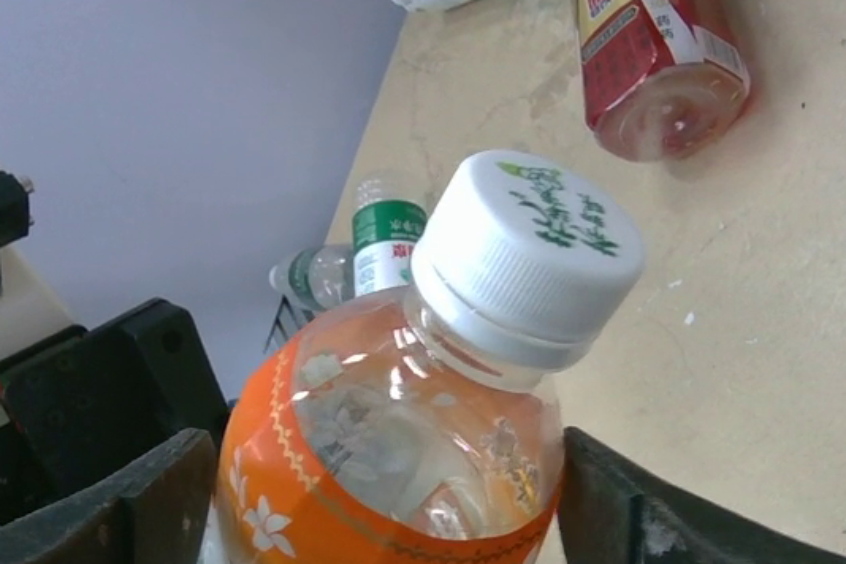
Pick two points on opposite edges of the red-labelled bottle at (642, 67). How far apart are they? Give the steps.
Physical size ≈ 7.4 cm
Edge pixels: (582, 70), (745, 63)
Size in the image = √((745 - 582)² + (70 - 63)²) = 163 px
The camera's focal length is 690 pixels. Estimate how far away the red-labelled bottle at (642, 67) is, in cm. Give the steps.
Distance = focal length · physical size / size in the image = 690 · 7.4 / 163 = 31.3 cm
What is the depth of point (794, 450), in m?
0.294
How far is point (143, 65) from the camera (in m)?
0.641
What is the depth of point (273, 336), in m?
0.863
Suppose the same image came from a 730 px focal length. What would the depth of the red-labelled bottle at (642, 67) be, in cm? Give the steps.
Distance = focal length · physical size / size in the image = 730 · 7.4 / 163 = 33.1 cm
